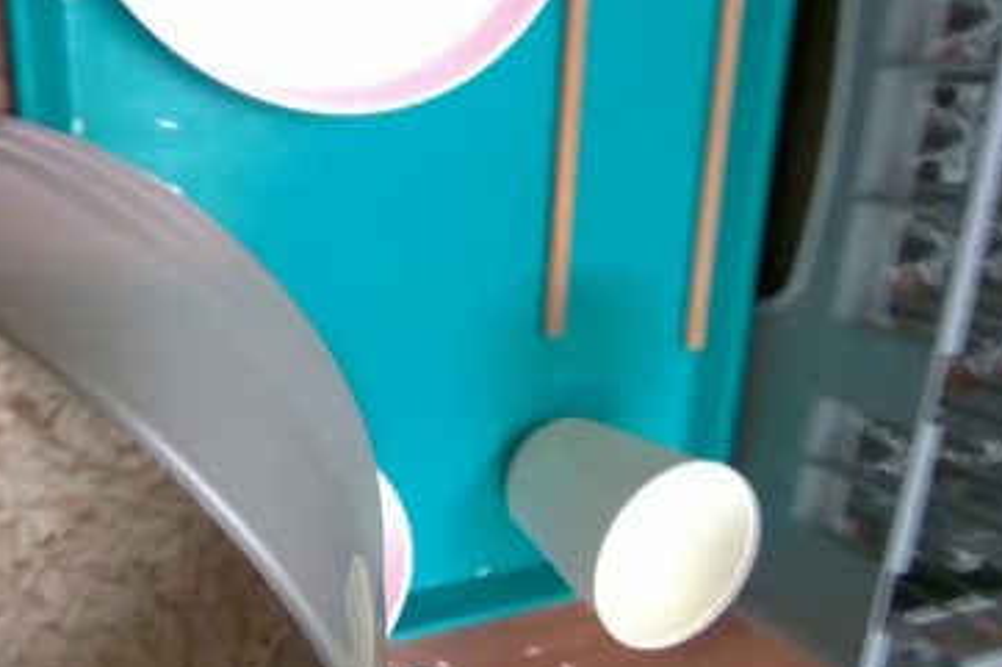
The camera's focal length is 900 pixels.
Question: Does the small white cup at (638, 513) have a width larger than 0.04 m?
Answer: yep

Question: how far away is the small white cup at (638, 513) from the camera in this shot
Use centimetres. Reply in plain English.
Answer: Relative to the camera, the small white cup at (638, 513) sits at a depth of 32.7 cm.

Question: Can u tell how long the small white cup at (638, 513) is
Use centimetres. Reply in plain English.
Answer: The length of the small white cup at (638, 513) is about 10.0 cm.

